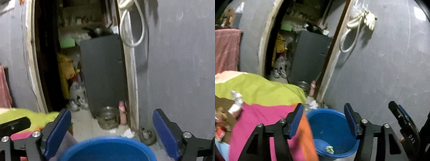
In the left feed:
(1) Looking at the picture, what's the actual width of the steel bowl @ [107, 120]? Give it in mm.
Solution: 213mm
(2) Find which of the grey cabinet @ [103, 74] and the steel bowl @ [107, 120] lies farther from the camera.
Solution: The grey cabinet
